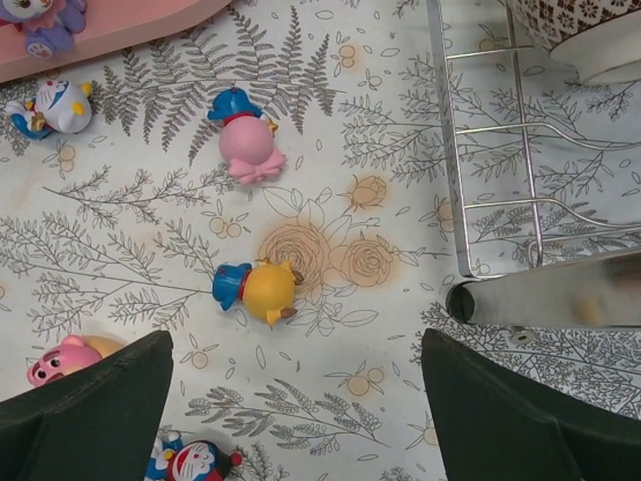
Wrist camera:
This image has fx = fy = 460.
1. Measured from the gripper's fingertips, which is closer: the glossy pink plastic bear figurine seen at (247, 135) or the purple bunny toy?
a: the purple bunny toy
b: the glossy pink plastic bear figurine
b: the glossy pink plastic bear figurine
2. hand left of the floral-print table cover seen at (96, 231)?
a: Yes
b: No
b: No
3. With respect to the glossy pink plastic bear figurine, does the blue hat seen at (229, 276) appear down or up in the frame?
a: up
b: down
b: down
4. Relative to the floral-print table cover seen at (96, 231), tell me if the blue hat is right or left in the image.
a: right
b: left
a: right
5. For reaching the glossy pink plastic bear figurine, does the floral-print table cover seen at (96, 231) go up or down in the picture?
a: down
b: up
b: up
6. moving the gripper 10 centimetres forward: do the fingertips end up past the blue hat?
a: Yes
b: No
a: Yes
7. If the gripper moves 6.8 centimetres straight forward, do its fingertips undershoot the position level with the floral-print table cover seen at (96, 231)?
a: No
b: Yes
b: Yes
